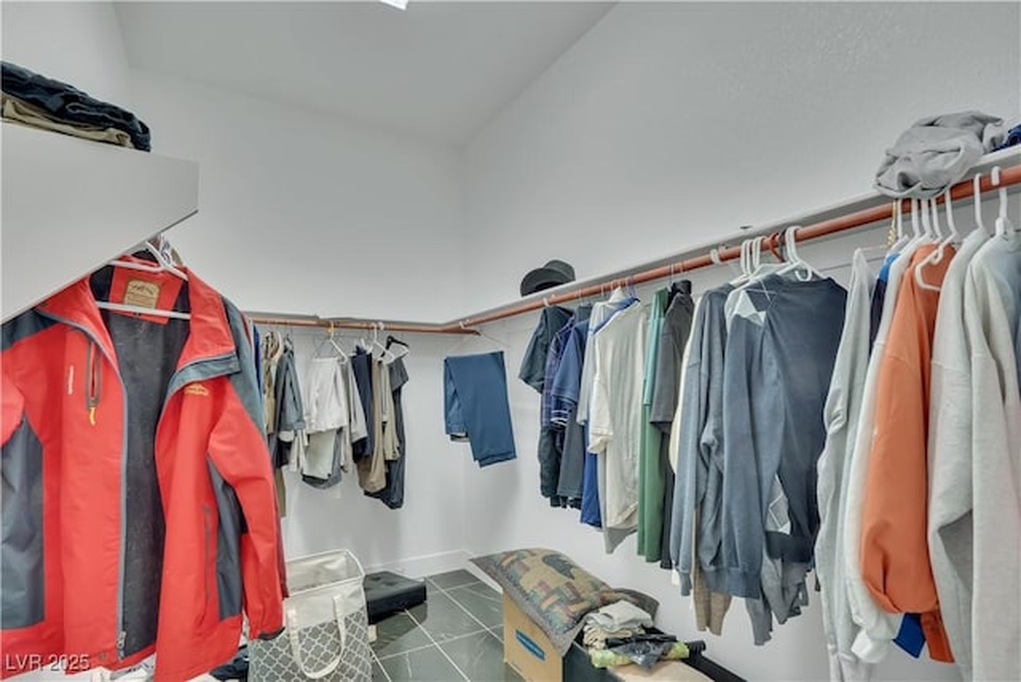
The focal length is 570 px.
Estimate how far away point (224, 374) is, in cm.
114.8
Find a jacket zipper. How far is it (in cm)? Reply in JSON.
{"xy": [123, 473], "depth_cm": 102.3}
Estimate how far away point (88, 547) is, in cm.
98.7
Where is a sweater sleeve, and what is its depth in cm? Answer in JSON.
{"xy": [854, 502], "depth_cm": 98.1}
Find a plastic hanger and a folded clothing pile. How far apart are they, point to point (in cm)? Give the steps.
Plastic hanger: pixel (147, 269), depth ≈ 113.2 cm
Folded clothing pile: pixel (937, 154), depth ≈ 105.8 cm
Gap in the image plane ≈ 153.7 cm
Depth gap = 113.2 - 105.8 = 7.4 cm
Straight-line distance = √(gap in the image plane² + depth gap²) = √(153.7² + 7.4²) = 153.9 cm
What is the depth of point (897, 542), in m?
0.934
